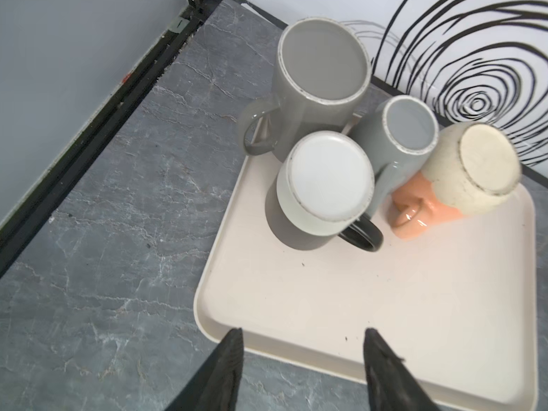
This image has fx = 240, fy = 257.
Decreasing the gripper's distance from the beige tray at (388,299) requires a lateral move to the right.
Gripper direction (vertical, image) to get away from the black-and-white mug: down.
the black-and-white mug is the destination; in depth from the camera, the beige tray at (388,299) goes closer
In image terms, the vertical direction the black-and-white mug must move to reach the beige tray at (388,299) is down.
